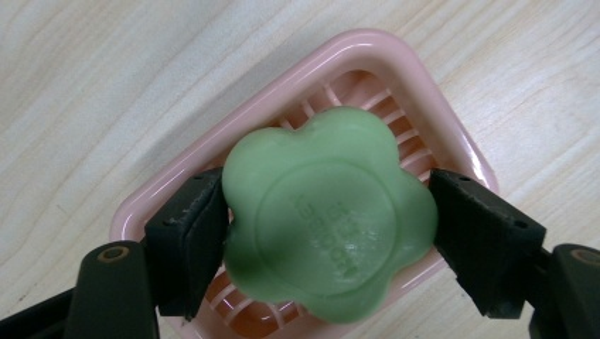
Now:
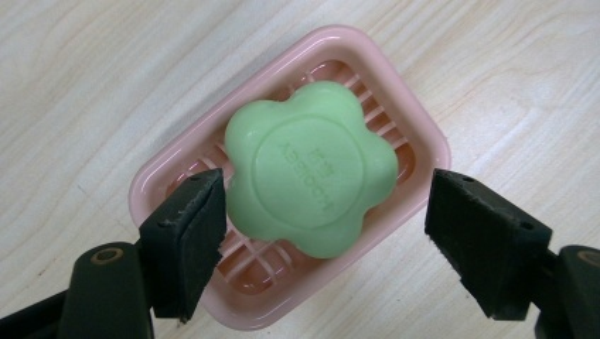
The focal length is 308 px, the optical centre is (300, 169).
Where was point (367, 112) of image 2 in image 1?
[397, 135]
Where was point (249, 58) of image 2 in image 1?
[255, 59]
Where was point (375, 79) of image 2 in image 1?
[409, 95]
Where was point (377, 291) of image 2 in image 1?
[393, 326]
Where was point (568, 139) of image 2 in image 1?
out of view
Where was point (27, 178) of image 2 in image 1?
out of view
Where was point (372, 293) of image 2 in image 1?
[388, 328]
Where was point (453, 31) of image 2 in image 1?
[507, 30]
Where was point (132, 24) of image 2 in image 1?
[111, 14]
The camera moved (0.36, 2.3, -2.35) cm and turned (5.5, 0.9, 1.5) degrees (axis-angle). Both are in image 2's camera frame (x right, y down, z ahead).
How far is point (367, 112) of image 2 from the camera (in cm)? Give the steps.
Same point in image 1: (397, 135)
Lens distortion: small
Corrected for the turn = (397, 135) rotated by (-5.5, -0.9, -1.5) degrees = (391, 162)
Disparity in y = 162 - 112 = 50 px
Pixels from centre = 162 - 169 = -7 px
Depth = (focal length × move down - pixels from centre × move ahead) / disparity = (308 × 2.3 - (-7) × (-2.35)) / 50 = (708.4 - 16.45) / 50 = 691.95 / 50 = 13.8 cm
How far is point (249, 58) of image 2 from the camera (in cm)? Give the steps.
Same point in image 1: (255, 59)
Lens distortion: small
Corrected for the turn = (255, 59) rotated by (-5.5, -0.9, -1.5) degrees = (249, 92)
Disparity in y = 92 - 58 = 34 px
Pixels from centre = 92 - 169 = -77 px
Depth = (focal length × move down - pixels from centre × move ahead) / disparity = (308 × 2.3 - (-77) × (-2.35)) / 34 = (708.4 - 180.95) / 34 = 527.45 / 34 = 15.5 cm
